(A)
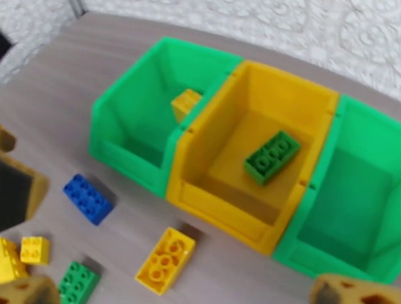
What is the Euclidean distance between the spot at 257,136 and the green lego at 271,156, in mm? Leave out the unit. 44
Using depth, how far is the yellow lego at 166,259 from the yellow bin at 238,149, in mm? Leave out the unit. 154
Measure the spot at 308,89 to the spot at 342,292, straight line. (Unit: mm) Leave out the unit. 260
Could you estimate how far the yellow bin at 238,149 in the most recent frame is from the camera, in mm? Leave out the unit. 347
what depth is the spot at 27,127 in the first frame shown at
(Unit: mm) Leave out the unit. 422
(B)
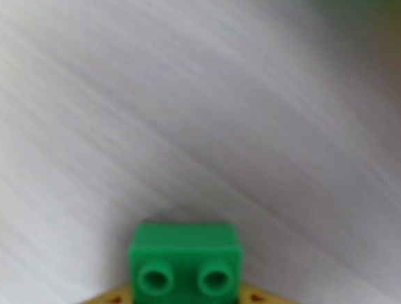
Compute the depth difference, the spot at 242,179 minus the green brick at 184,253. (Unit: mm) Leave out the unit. 21
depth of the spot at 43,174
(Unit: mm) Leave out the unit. 90
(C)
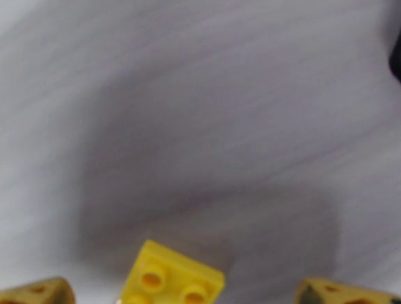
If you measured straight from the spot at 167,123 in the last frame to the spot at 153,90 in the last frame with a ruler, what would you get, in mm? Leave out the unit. 12
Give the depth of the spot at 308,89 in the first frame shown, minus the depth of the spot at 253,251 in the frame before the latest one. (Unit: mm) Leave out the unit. 201
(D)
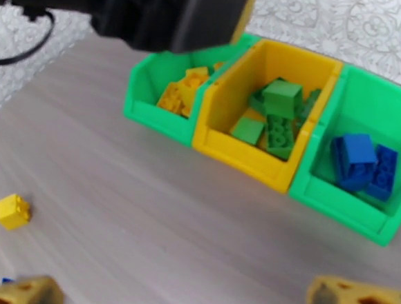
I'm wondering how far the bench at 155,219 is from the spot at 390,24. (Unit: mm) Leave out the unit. 469
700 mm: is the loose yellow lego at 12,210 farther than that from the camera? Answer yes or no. no
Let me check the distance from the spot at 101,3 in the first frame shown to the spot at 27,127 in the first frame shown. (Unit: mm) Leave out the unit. 381
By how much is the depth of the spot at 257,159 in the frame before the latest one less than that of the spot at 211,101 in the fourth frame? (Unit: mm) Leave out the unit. 219
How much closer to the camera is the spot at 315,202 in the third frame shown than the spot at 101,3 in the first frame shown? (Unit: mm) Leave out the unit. 517
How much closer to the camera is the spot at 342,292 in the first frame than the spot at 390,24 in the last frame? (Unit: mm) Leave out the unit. 283
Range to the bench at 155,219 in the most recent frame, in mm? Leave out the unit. 313
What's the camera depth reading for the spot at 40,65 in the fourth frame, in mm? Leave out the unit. 644
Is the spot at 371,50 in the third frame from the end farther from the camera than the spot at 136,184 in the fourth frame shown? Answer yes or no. no
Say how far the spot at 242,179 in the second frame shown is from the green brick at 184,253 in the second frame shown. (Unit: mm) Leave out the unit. 33
